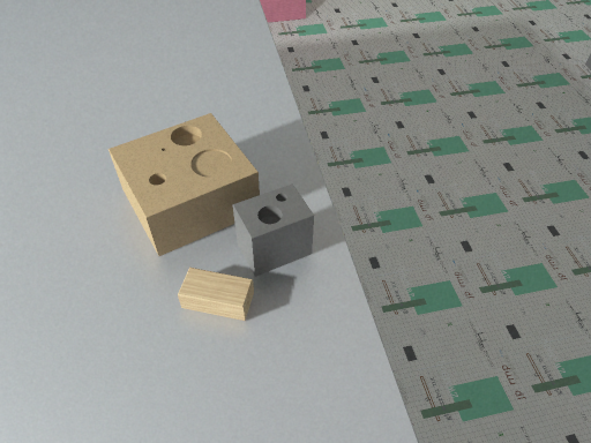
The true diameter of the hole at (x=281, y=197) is 1.2 centimetres.
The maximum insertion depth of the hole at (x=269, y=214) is 1.7 centimetres.
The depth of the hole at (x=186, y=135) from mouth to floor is 1.4 centimetres.
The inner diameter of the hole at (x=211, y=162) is 4.7 centimetres.
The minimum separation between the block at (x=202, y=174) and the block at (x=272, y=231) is 2.9 centimetres.
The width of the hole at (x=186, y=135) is 3.7 centimetres.
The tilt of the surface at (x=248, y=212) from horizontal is 0°.
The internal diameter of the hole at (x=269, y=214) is 2.5 centimetres.
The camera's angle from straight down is 40°.
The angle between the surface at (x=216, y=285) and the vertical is 90°.
